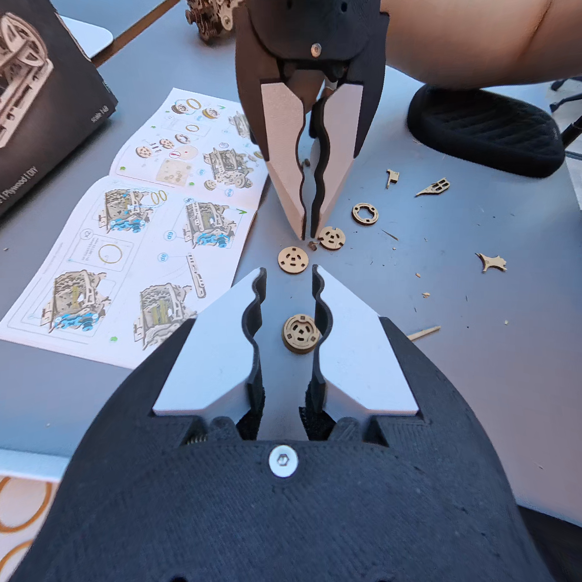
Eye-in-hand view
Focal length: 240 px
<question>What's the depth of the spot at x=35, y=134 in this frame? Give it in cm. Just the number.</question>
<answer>19.6</answer>
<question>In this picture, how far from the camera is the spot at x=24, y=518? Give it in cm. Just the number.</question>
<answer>12.8</answer>
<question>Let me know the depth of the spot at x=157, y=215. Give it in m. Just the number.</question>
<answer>0.208</answer>
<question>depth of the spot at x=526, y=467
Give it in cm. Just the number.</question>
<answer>16.1</answer>
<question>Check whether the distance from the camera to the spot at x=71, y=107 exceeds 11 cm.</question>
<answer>Yep.</answer>
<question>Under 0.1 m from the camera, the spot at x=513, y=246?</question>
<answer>Nope.</answer>
